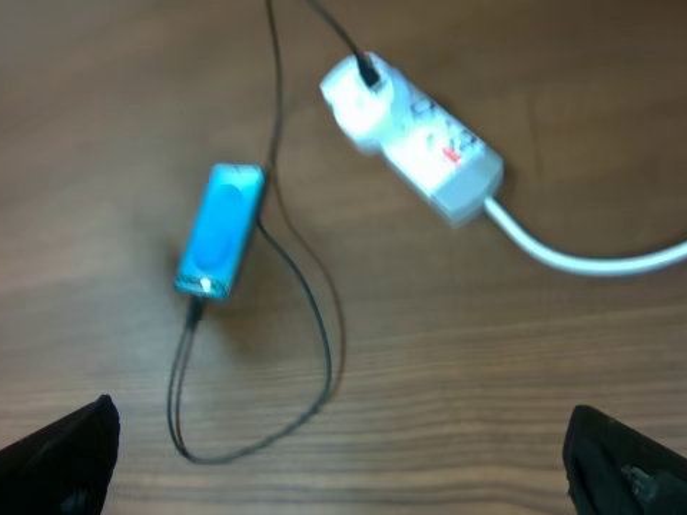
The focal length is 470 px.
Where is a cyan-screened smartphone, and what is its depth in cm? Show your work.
Location: (223, 223)
Edge pixels: (200, 295), (244, 164)
Size in pixels = √((244 − 200)² + (295 − 164)²) = 138 px
Real size ≈ 14.7 cm
Depth = focal length × real size / size in pixels = 470 × 14.7 / 138 = 50.1 cm
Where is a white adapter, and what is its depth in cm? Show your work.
Location: (392, 120)
Edge pixels: (388, 160), (436, 103)
Size in pixels = √((436 − 388)² + (160 − 103)²) = 75 px
Real size ≈ 7.1 cm
Depth = focal length × real size / size in pixels = 470 × 7.1 / 75 = 44.5 cm
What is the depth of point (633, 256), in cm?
35.4
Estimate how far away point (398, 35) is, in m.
0.502
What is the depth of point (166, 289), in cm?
49.9
